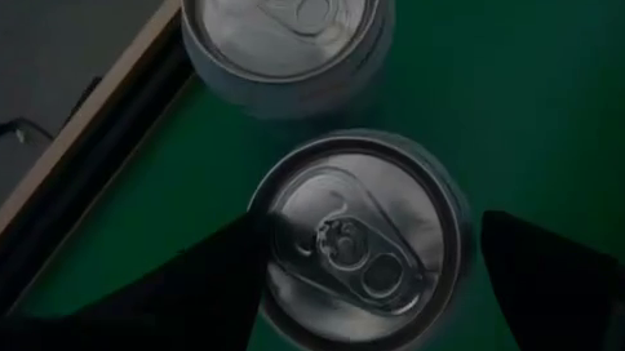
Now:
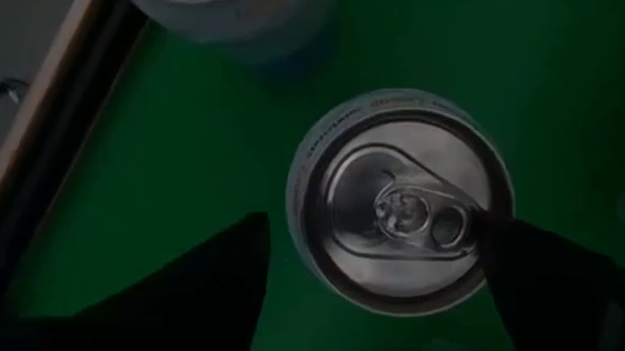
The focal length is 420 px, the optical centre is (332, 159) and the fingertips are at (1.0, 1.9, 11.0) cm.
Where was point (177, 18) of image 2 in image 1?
[238, 92]
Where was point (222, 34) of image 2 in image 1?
[278, 113]
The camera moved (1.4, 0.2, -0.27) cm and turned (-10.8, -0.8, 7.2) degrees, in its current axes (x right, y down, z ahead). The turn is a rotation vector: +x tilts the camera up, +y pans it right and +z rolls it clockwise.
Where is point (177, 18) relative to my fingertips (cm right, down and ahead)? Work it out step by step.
In image 1: (238, 92)
Lens distortion: small
Without the rotation = (238, 92) rotated by (10.8, 0.8, -7.2) degrees = (227, 21)
Parallax in x = 227 - 177 = 50 px
Pixels from centre = 227 - 332 = -105 px
Depth = (focal length · move right - pixels from centre · move ahead) / parallax = (420 · 1.4 - (-105) · (-0.27)) / 50 = (588 - 28.35) / 50 = 559.65 / 50 = 11.2 cm
Right of the camera = (x - centre x) · depth / focal length = (177 - 332) · 11.2 / 420 = -4.1 cm
Down from the camera = (y - centre y) · depth / focal length = (18 - 159) · 11.2 / 420 = -3.8 cm
Offset = (right, down, depth) - fingertips = (-4.1, -3.8, 11.2) - (1.0, 1.9, 11.0) = (-5.1, -5.7, 0.2) cm
Between the fingers? no
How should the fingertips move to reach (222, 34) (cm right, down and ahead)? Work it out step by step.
In image 1: (278, 113)
Lens distortion: small
Without the rotation = (278, 113) rotated by (10.8, 0.8, -7.2) degrees = (271, 38)
Parallax in x = 271 - 222 = 49 px
Pixels from centre = 271 - 332 = -61 px
Depth = (focal length · move right - pixels from centre · move ahead) / parallax = (420 · 1.4 - (-61) · (-0.27)) / 49 = (588 - 16.47) / 49 = 571.53 / 49 = 11.7 cm
Right of the camera = (x - centre x) · depth / focal length = (222 - 332) · 11.7 / 420 = -3.1 cm
Down from the camera = (y - centre y) · depth / focal length = (34 - 159) · 11.7 / 420 = -3.5 cm
Offset = (right, down, depth) - fingertips = (-3.1, -3.5, 11.7) - (1.0, 1.9, 11.0) = (-4.1, -5.4, 0.7) cm
Between the fingers? no
